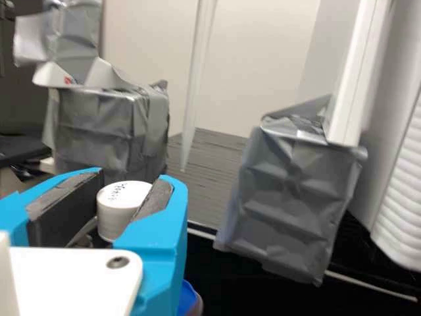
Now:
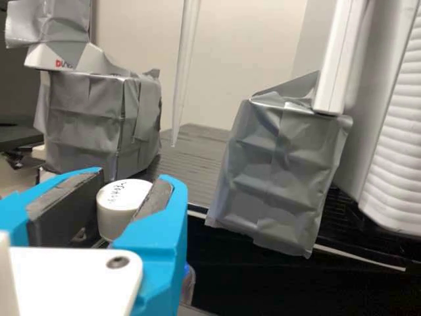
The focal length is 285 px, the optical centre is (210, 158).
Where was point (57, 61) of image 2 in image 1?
[66, 78]
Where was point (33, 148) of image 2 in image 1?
[41, 161]
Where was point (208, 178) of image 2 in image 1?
[215, 194]
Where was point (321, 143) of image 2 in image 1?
[334, 174]
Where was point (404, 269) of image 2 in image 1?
[416, 300]
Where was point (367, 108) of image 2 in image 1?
[382, 135]
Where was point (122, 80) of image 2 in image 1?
[132, 100]
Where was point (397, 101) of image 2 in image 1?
[413, 135]
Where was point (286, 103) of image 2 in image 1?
[298, 131]
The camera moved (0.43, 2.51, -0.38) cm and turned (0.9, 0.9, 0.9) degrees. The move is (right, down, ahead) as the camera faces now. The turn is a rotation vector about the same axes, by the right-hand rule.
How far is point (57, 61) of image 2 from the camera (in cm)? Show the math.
In image 1: (66, 78)
Lens distortion: small
With the camera's turn undone = (66, 78) rotated by (-0.9, -0.9, -0.9) degrees = (60, 84)
Shift in y = 84 - 61 = 23 px
Pixels from centre = 84 - 158 = -74 px
Depth = (focal length * move down - pixels from centre * move ahead) / shift = (285 * 2.51 - (-74) * (-0.38)) / 23 = (715.35 - 28.12) / 23 = 687.23 / 23 = 29.9 cm
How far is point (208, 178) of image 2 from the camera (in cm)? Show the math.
In image 1: (215, 194)
Lens distortion: small
With the camera's turn undone = (215, 194) rotated by (-0.9, -0.9, -0.9) degrees = (211, 199)
Shift in y = 199 - 178 = 21 px
Pixels from centre = 199 - 158 = 41 px
Depth = (focal length * move down - pixels from centre * move ahead) / shift = (285 * 2.51 - 41 * (-0.38)) / 21 = (715.35 - (-15.58)) / 21 = 730.93 / 21 = 34.8 cm
